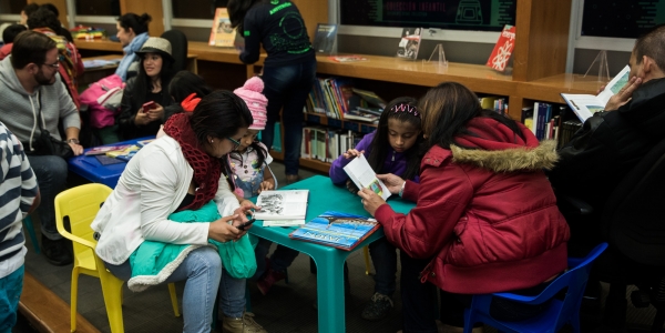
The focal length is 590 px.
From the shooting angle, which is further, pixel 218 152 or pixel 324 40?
pixel 324 40

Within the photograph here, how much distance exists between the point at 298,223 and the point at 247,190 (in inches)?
23.2

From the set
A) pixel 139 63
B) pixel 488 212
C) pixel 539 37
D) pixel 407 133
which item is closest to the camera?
pixel 488 212

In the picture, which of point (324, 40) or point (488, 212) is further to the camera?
point (324, 40)

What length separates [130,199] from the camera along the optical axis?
2.13 m

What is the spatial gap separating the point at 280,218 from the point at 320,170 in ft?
8.91

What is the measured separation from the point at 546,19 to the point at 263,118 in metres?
1.87

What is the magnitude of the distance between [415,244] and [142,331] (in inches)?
53.4

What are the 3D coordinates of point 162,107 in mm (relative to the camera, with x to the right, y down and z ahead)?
(-1084, -378, 3760)

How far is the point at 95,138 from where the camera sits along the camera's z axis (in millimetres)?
4145

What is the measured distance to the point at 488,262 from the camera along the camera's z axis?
1894 mm

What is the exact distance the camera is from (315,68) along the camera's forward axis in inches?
173

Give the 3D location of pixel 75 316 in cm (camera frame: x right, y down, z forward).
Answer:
(-113, 66, 261)

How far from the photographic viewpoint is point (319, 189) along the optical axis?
2520mm

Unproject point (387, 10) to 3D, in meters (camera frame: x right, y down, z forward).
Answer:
(0.45, -1.26, 4.79)

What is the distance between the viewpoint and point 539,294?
1.81 meters

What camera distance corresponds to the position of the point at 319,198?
241 centimetres

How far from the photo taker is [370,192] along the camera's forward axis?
2.22 m

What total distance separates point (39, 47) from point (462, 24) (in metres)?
2.82

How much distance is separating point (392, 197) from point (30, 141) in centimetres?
212

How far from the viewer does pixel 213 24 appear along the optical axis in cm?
603

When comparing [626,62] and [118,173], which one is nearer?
[118,173]

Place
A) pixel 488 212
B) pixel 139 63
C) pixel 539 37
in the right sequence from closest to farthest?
1. pixel 488 212
2. pixel 539 37
3. pixel 139 63
